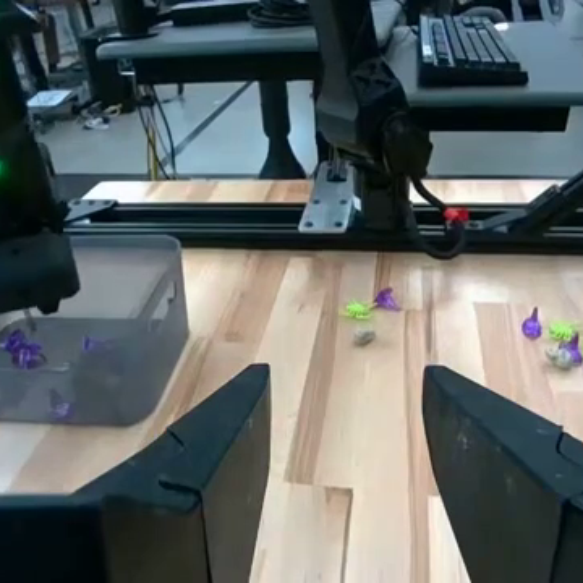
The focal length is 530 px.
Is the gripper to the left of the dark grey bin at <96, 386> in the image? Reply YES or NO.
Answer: NO
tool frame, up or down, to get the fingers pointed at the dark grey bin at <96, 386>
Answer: It's down.
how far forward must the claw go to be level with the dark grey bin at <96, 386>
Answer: Around 20.8 centimeters to go.
